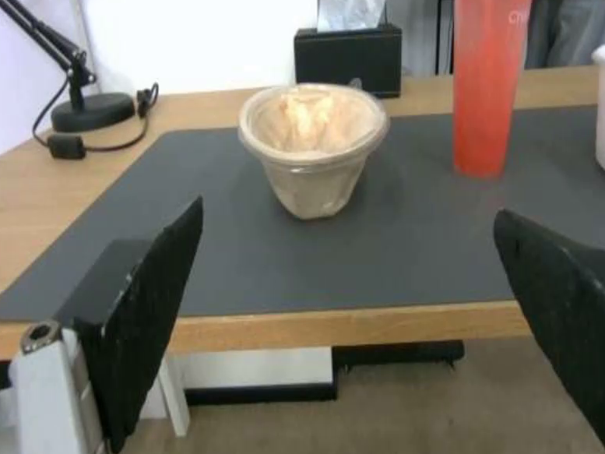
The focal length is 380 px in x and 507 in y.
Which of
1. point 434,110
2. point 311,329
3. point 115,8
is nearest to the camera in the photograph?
point 311,329

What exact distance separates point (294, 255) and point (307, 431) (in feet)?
3.129

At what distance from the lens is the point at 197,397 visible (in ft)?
4.183

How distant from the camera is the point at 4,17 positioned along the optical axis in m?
0.838

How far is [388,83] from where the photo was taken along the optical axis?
2.354 ft

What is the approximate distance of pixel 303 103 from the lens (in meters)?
0.477

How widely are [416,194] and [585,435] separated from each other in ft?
3.591

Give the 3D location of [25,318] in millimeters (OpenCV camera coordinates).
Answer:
(-216, 53, 302)

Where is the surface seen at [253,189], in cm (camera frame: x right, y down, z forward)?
(-5.8, -3.3, 45.1)

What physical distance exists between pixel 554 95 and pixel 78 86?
2.890 feet

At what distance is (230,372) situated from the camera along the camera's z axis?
4.110ft

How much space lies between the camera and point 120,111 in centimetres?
73.2

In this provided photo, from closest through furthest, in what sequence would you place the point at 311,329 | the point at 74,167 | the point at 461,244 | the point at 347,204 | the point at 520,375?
the point at 311,329 → the point at 461,244 → the point at 347,204 → the point at 74,167 → the point at 520,375

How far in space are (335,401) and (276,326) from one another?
1.043 meters

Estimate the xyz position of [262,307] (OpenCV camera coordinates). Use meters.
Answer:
(-0.031, 0.047, 0.292)

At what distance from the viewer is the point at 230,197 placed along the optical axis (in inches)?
17.37

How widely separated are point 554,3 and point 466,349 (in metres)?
0.907

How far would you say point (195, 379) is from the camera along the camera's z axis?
4.133 ft

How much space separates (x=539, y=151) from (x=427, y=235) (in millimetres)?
238

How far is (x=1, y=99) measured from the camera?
0.895m

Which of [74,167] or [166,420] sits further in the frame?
[166,420]

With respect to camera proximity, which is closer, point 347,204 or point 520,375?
point 347,204

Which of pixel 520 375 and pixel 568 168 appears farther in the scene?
pixel 520 375
